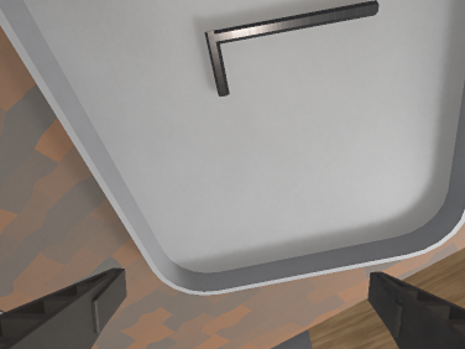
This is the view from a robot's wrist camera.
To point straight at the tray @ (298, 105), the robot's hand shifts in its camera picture up.
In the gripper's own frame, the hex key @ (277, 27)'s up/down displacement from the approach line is 10.2 cm up.
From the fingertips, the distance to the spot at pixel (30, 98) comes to 14.0 cm.
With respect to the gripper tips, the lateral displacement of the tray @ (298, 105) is 2.6 cm to the right.
